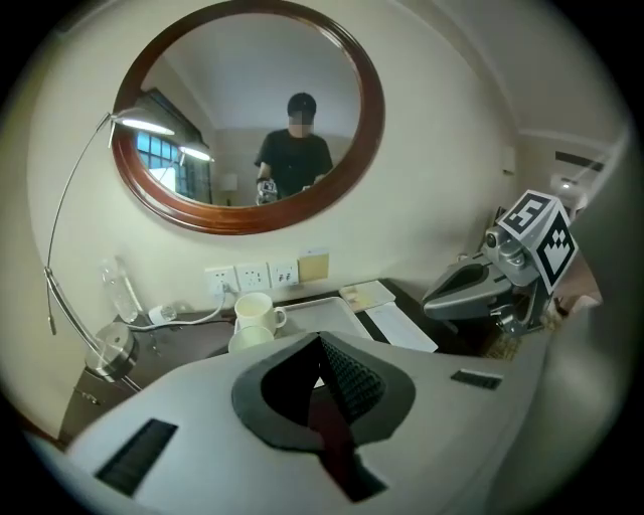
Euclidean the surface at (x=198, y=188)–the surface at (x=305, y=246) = 13.1 inches.
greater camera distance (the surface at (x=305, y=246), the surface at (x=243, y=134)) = The surface at (x=305, y=246).
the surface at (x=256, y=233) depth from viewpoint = 15.6 inches.
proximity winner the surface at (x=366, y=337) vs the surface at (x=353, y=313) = The surface at (x=366, y=337).
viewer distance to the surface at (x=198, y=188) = 11.6 inches.
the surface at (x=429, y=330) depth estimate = 14.5 inches.
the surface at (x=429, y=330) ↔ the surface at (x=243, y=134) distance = 28.9 inches.
